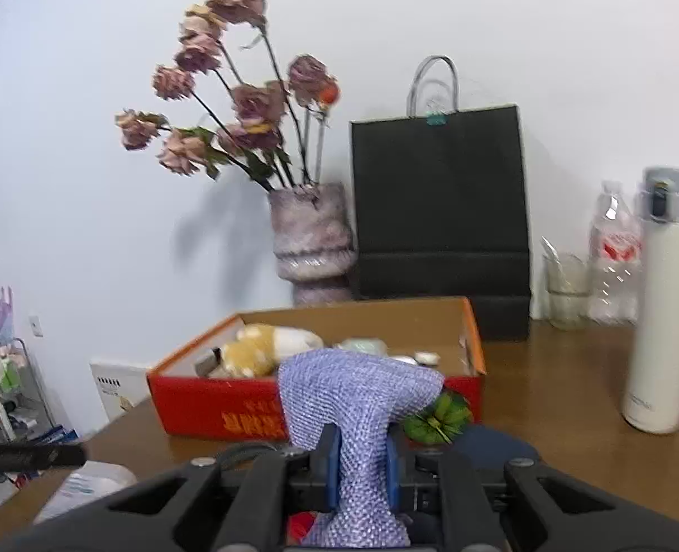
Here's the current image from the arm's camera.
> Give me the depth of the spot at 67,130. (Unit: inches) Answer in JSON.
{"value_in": 39.0}
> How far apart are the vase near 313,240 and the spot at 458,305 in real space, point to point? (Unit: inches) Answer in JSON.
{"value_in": 9.3}
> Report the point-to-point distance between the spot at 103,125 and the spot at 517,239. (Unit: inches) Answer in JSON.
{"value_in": 40.1}
